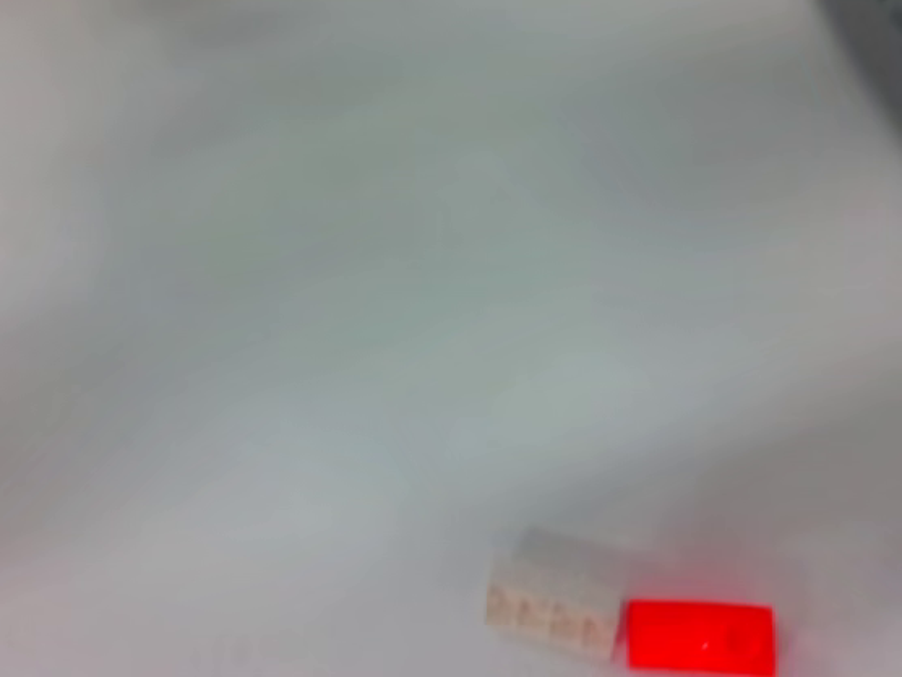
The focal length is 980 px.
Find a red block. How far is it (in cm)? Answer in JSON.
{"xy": [672, 635], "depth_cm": 23.0}
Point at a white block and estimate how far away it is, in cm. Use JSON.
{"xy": [554, 595], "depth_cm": 24.4}
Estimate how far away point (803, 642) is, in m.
0.239
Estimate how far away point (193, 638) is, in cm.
26.4
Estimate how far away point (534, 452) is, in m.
0.269
